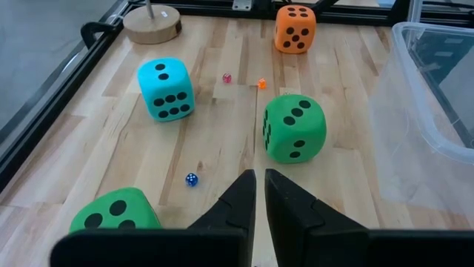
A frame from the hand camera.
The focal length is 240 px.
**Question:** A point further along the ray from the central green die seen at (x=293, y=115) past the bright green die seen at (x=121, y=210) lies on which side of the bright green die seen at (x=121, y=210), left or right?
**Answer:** left

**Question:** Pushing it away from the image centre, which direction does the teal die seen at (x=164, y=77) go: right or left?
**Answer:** left

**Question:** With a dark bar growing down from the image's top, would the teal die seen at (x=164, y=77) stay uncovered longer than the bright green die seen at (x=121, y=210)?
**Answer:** no

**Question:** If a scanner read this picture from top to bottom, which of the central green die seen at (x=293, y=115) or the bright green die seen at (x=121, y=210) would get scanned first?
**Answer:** the central green die

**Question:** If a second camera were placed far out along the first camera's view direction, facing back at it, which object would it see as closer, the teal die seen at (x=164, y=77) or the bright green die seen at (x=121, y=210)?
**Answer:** the teal die

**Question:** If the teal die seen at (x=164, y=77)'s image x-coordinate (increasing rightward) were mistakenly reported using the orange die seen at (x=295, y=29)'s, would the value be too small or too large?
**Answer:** too large

